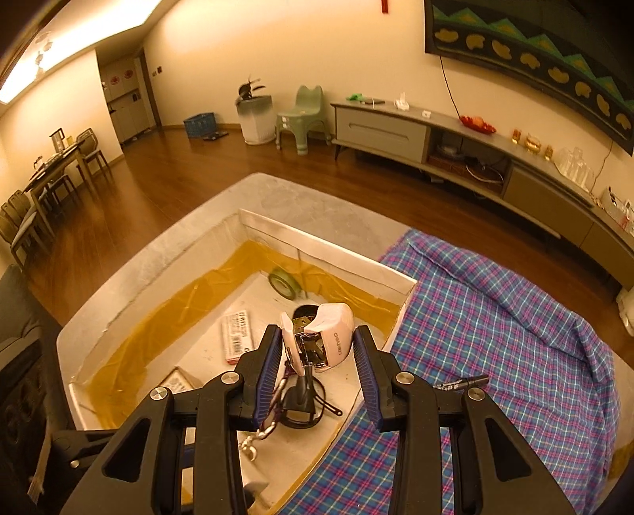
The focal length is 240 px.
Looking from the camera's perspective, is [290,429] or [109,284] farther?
[109,284]

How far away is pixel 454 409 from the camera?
0.064 metres

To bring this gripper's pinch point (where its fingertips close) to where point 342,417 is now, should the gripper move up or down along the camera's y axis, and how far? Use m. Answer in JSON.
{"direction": "down", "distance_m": 0.124}

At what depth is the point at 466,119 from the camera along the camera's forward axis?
101.2 centimetres

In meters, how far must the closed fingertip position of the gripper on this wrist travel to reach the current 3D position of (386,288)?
0.113

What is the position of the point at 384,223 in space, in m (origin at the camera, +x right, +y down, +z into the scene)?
(0.126, -0.085, 0.438)

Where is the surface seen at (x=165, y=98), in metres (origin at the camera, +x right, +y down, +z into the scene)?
(-2.691, -3.022, 2.883)

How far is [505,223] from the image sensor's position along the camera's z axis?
1103 mm

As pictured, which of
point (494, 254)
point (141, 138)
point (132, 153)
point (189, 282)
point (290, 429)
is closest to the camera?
point (290, 429)

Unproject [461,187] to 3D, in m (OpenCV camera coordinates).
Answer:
(0.954, -0.537, 1.341)

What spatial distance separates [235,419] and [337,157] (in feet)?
5.837

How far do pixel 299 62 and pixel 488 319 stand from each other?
212.1 cm

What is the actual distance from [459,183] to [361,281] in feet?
4.090

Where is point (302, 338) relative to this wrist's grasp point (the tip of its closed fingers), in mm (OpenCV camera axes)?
(-8, -3, -16)

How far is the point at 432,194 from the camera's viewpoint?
130.8cm

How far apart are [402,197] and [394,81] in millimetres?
819

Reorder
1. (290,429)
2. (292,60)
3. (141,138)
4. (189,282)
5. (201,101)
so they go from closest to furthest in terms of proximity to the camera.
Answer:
(290,429) < (189,282) < (292,60) < (201,101) < (141,138)

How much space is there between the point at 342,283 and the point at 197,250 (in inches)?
6.52

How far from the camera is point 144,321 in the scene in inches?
8.45

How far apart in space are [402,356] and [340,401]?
0.092 m

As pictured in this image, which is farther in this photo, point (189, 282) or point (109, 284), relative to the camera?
point (109, 284)

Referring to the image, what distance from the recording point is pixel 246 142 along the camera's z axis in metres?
2.031

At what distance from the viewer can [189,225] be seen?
47.8 cm

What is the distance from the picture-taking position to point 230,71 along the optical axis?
184.4 cm

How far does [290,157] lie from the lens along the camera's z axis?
1.740 m

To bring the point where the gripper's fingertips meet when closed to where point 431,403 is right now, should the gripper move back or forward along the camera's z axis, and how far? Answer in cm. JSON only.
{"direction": "back", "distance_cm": 6.6}
